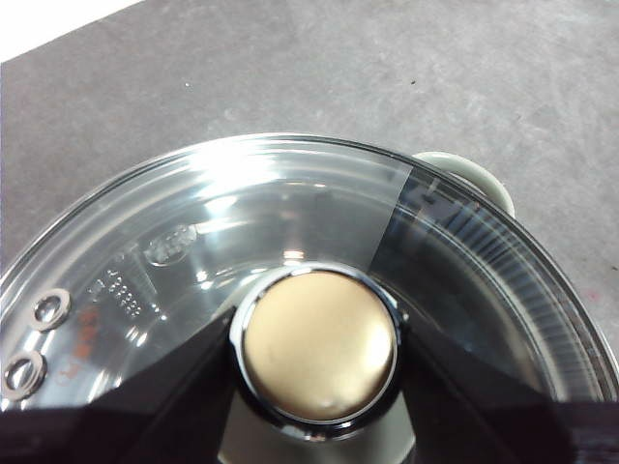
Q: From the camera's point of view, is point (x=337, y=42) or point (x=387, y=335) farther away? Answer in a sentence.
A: Point (x=337, y=42) is the farther one.
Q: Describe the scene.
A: A clear, round lid with a tan knob ringed in shiny metal fills the lower part of the view, with dark gripper fingers at the knob. Beneath and behind it is a grey, speckled surface, and a pale rounded object pokes out past the lid's far edge. A bright white area shows in the top left corner.
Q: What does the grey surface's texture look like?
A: It looks mottled, with small specks scattered over it.
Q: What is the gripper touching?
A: The dark gripper fingers appear to be around the round tan knob of a clear lid.
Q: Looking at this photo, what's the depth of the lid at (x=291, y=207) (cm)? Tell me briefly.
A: Roughly 20.8 centimeters from the viewpoint.
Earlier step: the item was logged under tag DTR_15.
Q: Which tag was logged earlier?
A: The tag logged earlier was DTR_15.
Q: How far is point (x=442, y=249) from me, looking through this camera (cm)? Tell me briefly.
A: Roughly 20.4 centimeters from the viewpoint.
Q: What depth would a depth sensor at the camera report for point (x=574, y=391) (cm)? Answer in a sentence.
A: Point (x=574, y=391) sits about 17.2 centimeters away.
